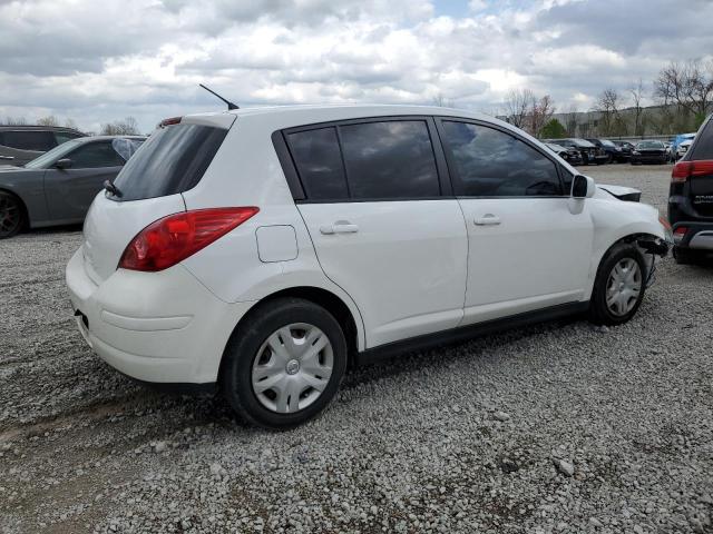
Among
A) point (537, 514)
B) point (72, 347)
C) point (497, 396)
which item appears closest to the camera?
point (537, 514)

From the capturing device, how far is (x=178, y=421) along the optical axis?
3.27 meters

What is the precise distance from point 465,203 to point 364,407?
1.36 meters

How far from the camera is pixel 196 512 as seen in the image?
98.3 inches

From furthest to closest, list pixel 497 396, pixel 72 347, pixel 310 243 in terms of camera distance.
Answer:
pixel 72 347
pixel 497 396
pixel 310 243

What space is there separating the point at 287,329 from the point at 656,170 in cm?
2804

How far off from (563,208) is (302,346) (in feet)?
7.11

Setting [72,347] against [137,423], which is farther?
[72,347]

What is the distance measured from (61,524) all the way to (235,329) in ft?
3.51

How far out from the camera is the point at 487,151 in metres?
3.83

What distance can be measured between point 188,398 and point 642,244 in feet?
11.9

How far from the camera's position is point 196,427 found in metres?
3.19

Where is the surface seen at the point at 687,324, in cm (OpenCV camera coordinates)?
(265, 46, 475)

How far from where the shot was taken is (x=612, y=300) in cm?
457

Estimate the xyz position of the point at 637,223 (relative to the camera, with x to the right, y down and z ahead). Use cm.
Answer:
(217, -34, 459)

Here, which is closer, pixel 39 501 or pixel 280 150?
pixel 39 501

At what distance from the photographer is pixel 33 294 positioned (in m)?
5.77

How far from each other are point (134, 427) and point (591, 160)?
1315 inches

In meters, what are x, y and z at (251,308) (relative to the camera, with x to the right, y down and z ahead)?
(-0.51, 0.20, 2.87)

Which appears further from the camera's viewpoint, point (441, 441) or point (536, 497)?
point (441, 441)

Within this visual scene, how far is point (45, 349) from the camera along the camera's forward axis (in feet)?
13.9

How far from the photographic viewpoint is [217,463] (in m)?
2.85

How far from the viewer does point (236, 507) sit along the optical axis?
99.6 inches
